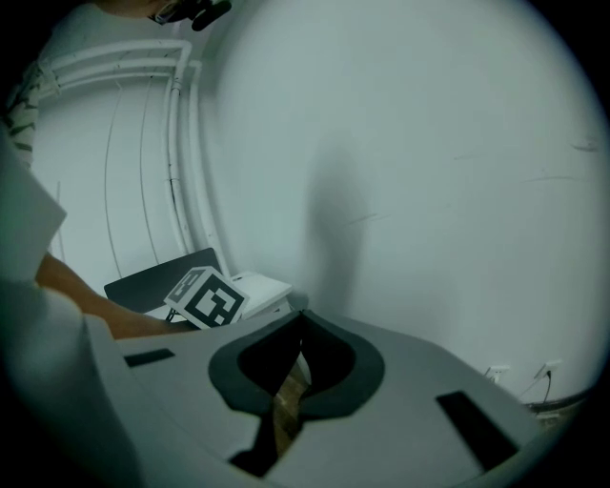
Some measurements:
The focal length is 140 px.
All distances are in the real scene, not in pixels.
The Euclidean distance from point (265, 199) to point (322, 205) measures 38 centimeters.
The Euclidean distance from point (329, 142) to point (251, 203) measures 62 centimeters.
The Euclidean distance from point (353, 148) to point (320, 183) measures 16 centimeters.
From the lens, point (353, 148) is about 37 centimeters away.
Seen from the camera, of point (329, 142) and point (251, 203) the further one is point (251, 203).
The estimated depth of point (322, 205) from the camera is 51 centimeters.
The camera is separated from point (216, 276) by 16 centimeters.
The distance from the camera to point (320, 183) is 49 centimeters.
